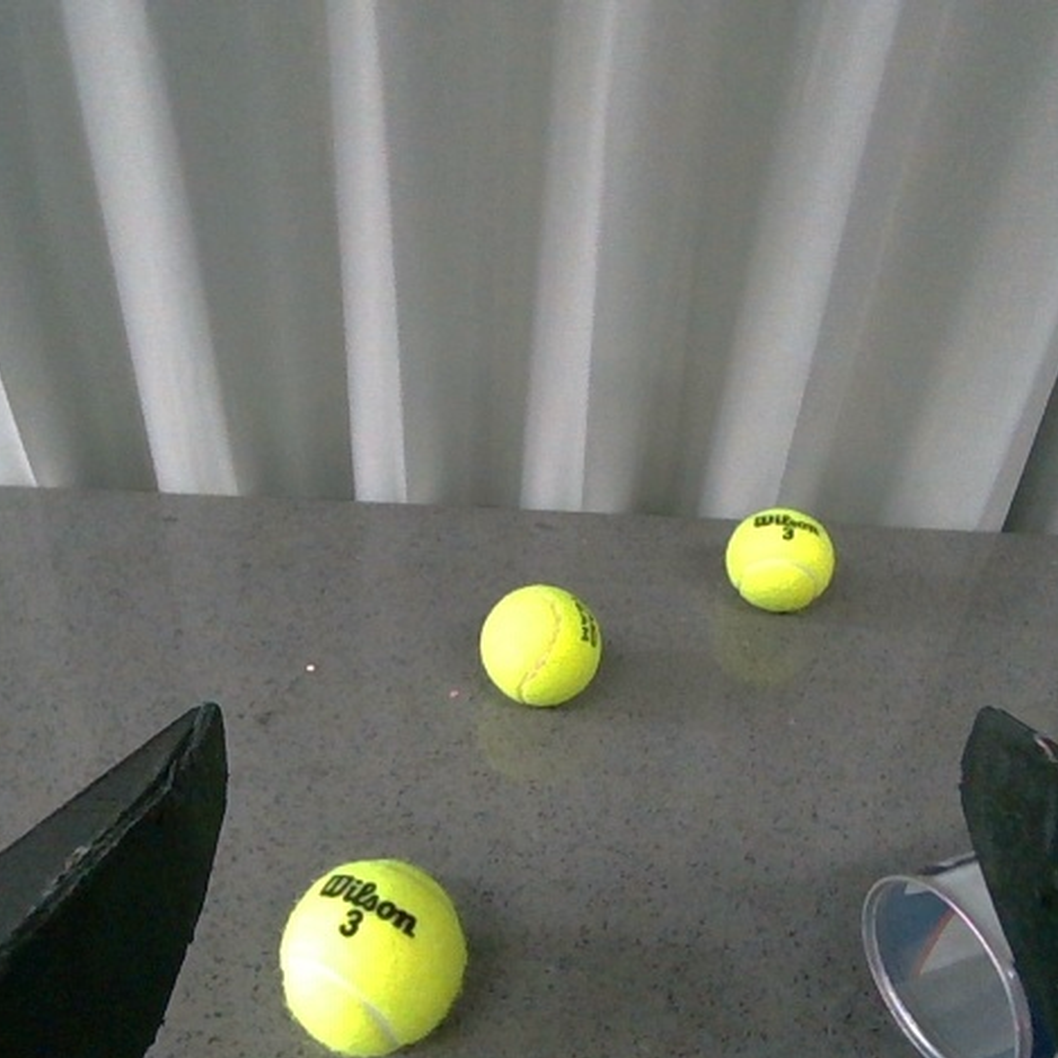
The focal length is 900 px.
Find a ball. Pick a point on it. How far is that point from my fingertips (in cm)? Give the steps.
Where the fingertips would meet: at (583, 744), depth ≈ 10.2 cm
Ball: at (373, 946), depth ≈ 31.4 cm
Forward = object depth - fingertip depth = 31.4 - 10.2 = 21.2 cm
Right of the fingertips ≈ -5.5 cm
Down from the fingertips ≈ 11.6 cm
Total distance = √(forward² + right² + down²) = √(21.2² + (-5.5)² + 11.6²) = 24.8 cm
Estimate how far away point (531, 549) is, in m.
0.669
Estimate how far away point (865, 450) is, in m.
0.702
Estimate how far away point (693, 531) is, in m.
0.705
